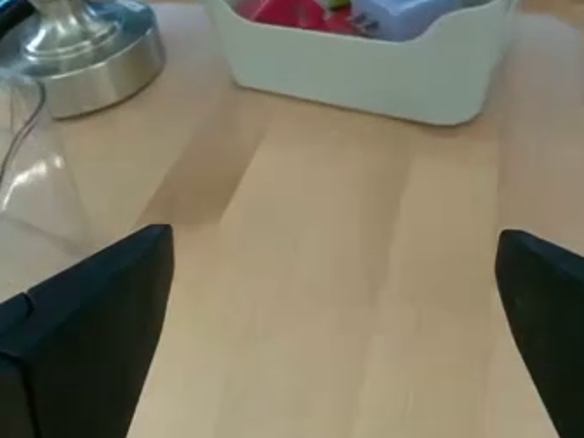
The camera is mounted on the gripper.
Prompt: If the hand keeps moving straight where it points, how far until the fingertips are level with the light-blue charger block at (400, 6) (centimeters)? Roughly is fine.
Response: 26cm

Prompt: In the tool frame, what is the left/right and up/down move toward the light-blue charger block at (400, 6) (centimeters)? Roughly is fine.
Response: Right 6cm; up 2cm

